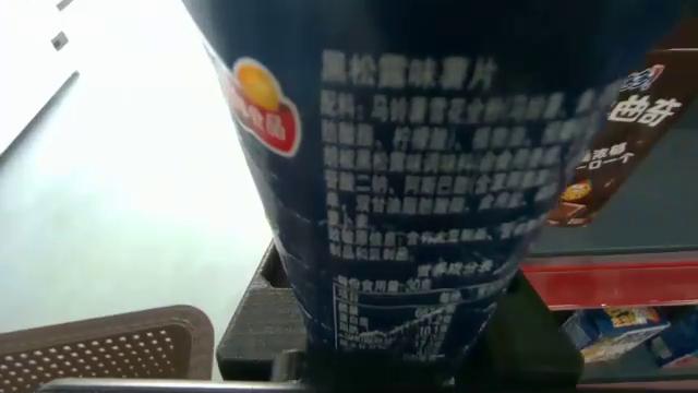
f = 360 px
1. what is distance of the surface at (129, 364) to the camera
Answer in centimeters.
Estimated at 32.0 cm.
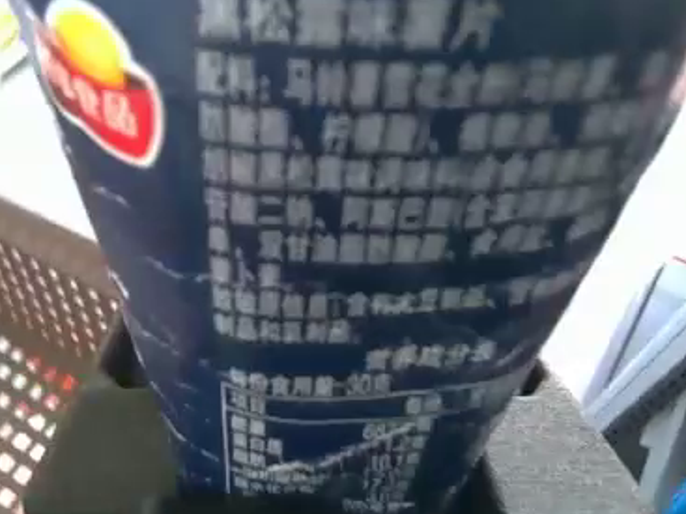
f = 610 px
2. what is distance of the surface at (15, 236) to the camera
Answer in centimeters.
Estimated at 25.1 cm.
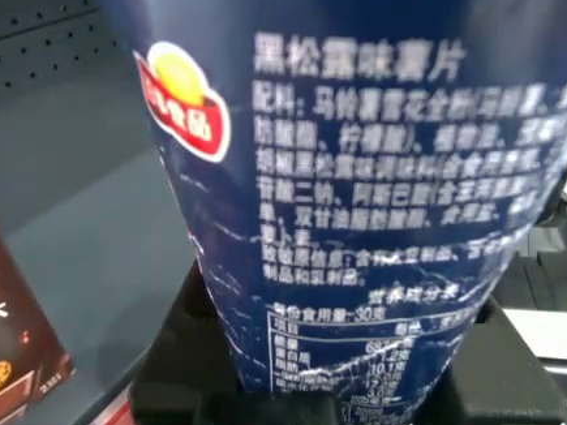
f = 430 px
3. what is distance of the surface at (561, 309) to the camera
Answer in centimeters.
Estimated at 43.0 cm.
